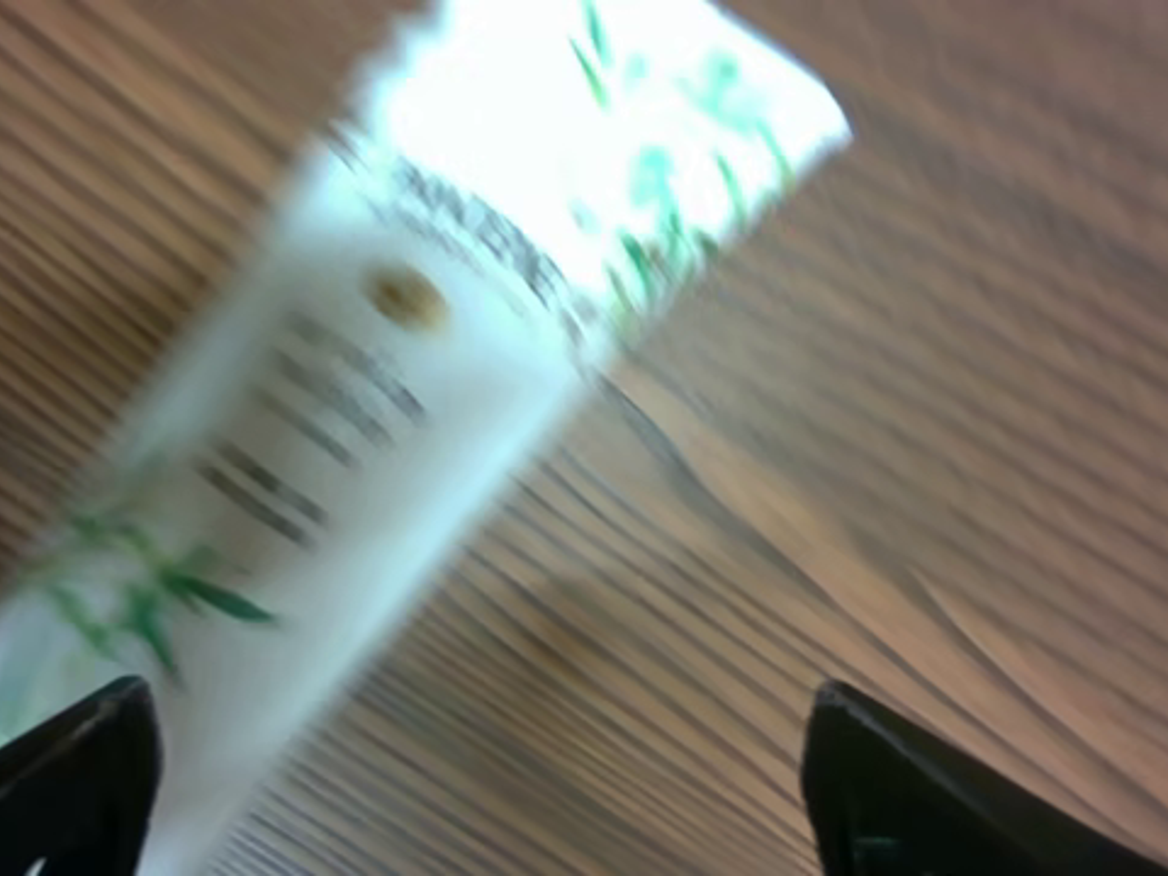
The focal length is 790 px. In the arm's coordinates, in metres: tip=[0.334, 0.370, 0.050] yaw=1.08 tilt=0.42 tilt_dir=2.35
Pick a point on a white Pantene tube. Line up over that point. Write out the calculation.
White Pantene tube: pixel (577, 135)
Spot straight below the gripper: (439, 609)
Gap right in the image: about 0.026 m
Gap up in the image: about 0.090 m
Image right, in the arm's axes = (cos(yaw), sin(yaw)) = (cos(1.08), sin(1.08)) = (0.471, 0.882)
Image up, in the arm's axes = (-sin(yaw), cos(yaw)) = (-0.882, 0.471)
Move = gap right * image right + gap up * image up = 0.026 * (0.471, 0.882) + 0.090 * (-0.882, 0.471) = (-0.067, 0.065) m
New position = tip + move = (0.334, 0.370) + (-0.067, 0.065) = (0.267, 0.435) m
Distance to move = sqrt((-0.067)^2 + 0.065^2) = 0.093 m
Lined up before the move (within 0.02 m)? 0.093 >= 0.02, so no
